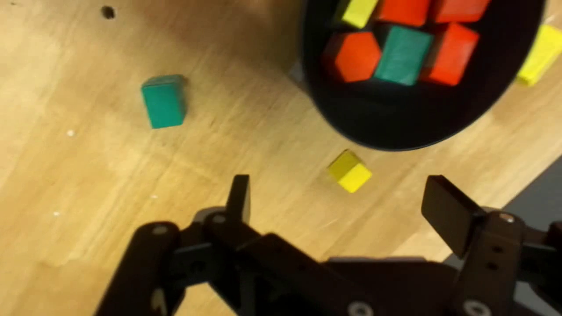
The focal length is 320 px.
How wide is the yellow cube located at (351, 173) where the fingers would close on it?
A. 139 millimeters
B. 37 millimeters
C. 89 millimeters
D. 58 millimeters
B
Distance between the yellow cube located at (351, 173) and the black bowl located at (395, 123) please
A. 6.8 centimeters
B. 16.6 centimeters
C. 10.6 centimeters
A
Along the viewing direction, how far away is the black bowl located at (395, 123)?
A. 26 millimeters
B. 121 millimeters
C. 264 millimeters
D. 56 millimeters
C
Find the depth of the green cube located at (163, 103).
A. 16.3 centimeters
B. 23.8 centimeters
B
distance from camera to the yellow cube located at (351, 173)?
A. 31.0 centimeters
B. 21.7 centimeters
A
